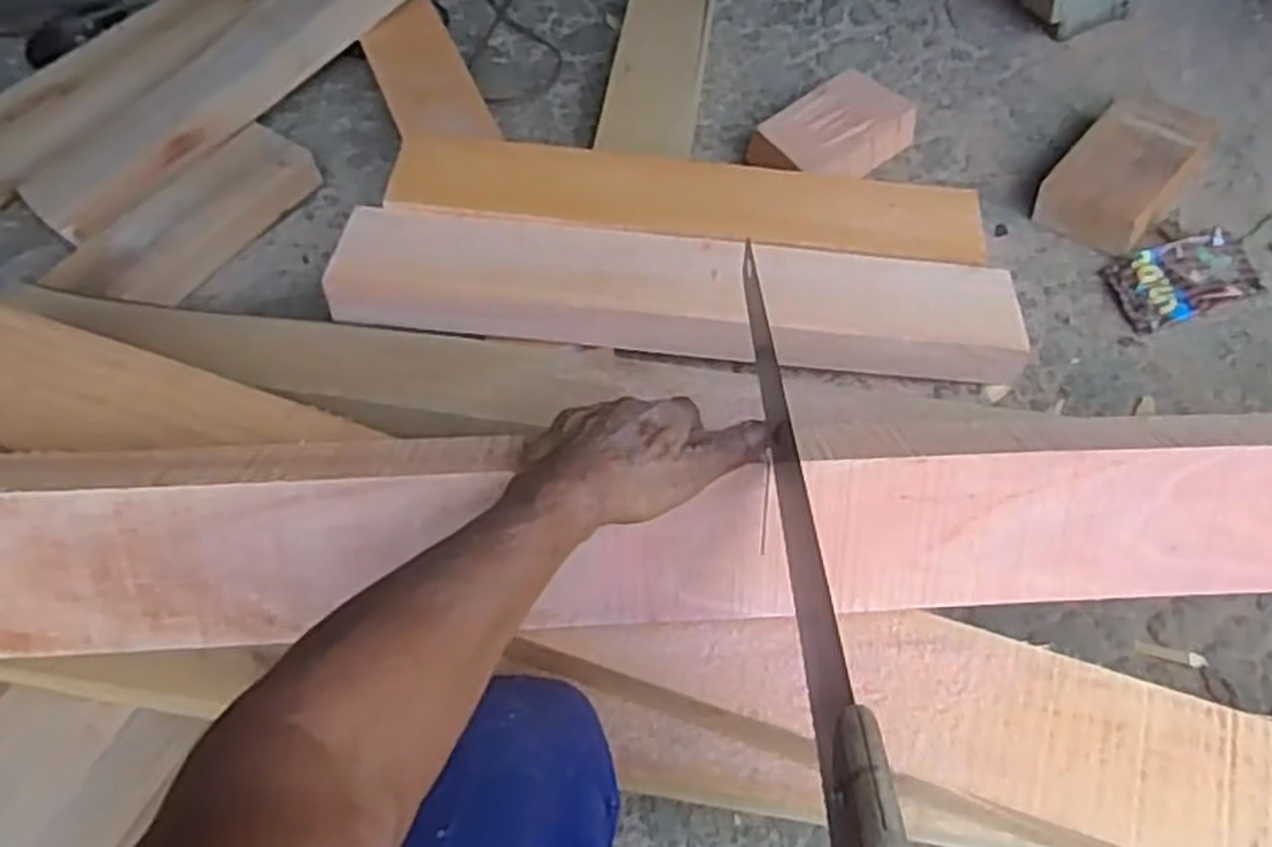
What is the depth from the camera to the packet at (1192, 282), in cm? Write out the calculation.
Edges: (1114, 304), (1248, 253)
Actual size parallel to the image plane ≈ 16.5 cm
Apparent size = √((1248 - 1114)² + (304 - 253)²) = 143 px
Focal length ≈ 920 px
Depth = focal length × actual size / apparent size = 920 × 16.5 / 143 = 106.2 cm
